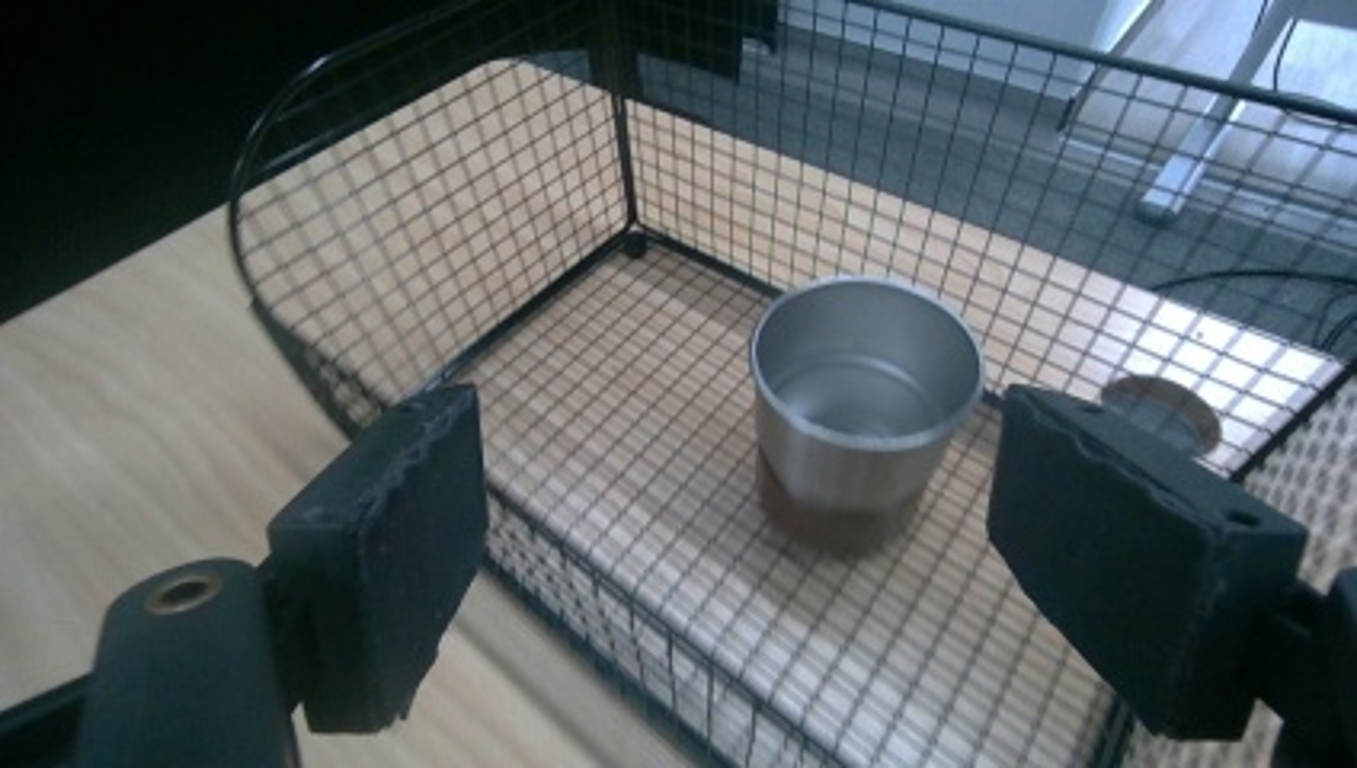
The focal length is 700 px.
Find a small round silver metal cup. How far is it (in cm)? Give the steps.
Pixel: (865, 353)
Edge pixels: (776, 519), (910, 290)
Apparent size = √((910 - 776)² + (519 - 290)²) = 265 px
Actual size ≈ 10.3 cm
Depth = focal length × actual size / apparent size = 700 × 10.3 / 265 = 27.2 cm
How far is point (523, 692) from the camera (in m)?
0.258
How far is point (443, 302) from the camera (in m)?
0.399
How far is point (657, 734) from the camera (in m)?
0.246
